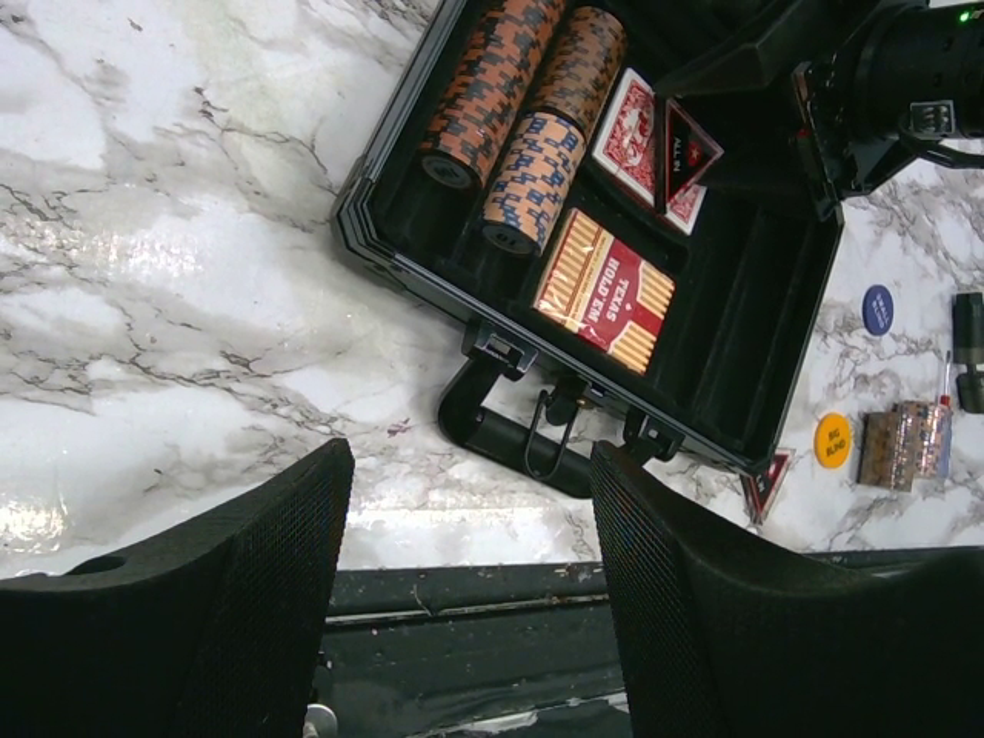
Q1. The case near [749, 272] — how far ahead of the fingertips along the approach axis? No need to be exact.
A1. 26 centimetres

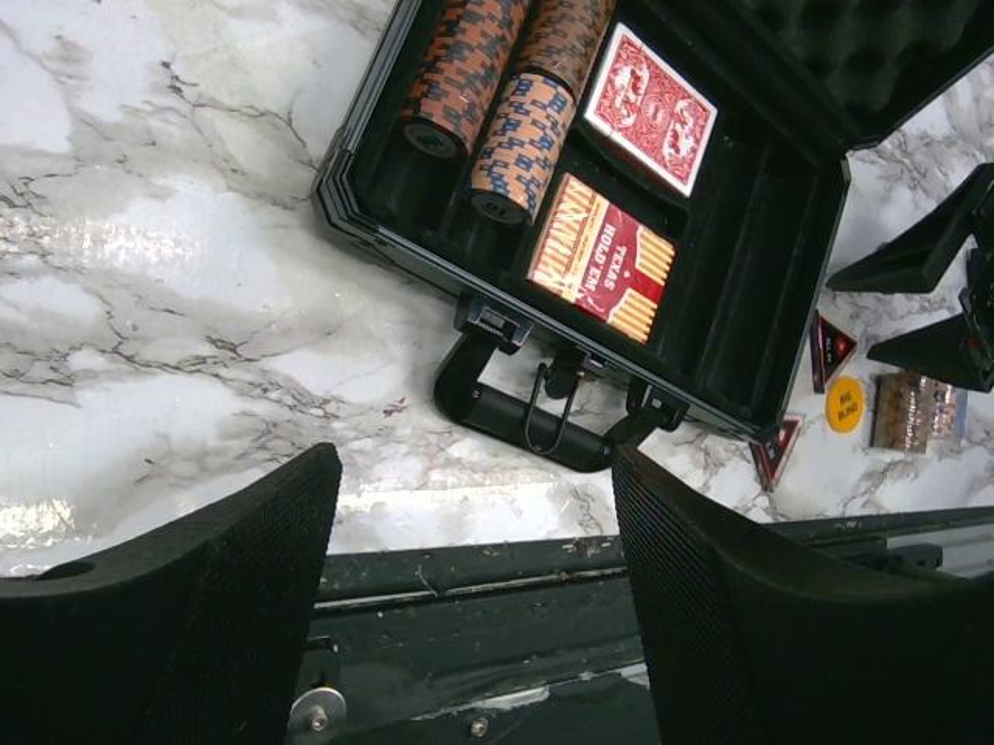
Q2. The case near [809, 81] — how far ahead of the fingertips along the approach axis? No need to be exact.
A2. 31 centimetres

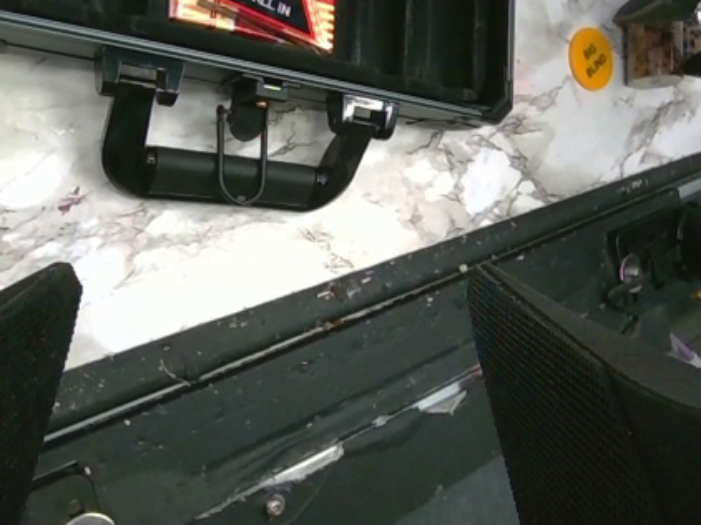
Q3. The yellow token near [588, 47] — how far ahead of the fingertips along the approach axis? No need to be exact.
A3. 33 centimetres

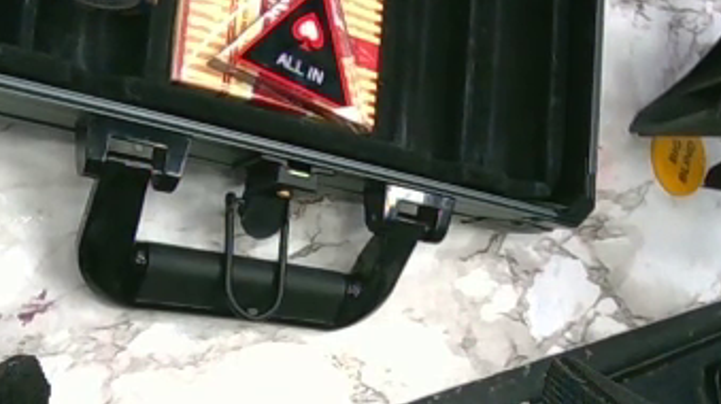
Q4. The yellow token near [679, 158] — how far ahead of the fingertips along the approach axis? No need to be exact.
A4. 30 centimetres

